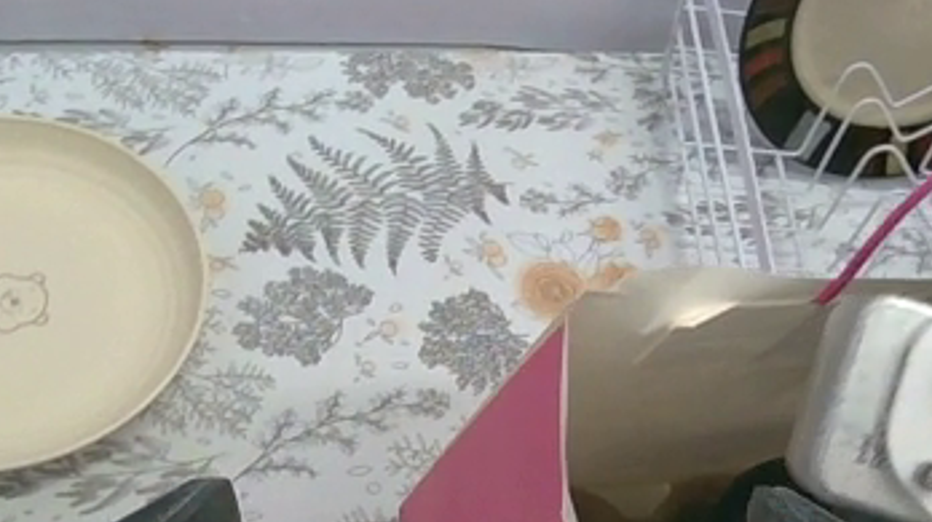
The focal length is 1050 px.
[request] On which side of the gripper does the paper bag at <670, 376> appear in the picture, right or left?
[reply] Right.
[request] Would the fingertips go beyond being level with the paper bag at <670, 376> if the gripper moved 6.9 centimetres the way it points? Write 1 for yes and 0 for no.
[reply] 0
